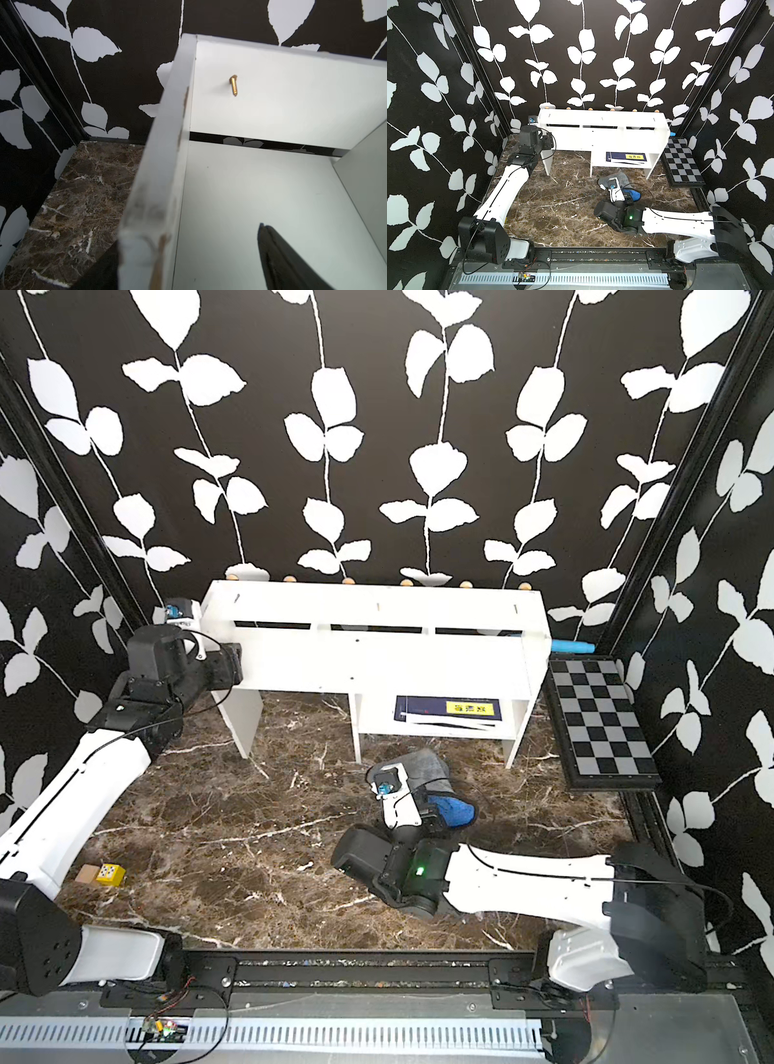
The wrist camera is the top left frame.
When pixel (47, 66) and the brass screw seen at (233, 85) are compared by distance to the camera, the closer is the brass screw seen at (233, 85).
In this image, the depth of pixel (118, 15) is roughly 29.8 cm.
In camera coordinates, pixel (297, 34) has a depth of 30.1 cm.
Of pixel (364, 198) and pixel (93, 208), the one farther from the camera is pixel (93, 208).
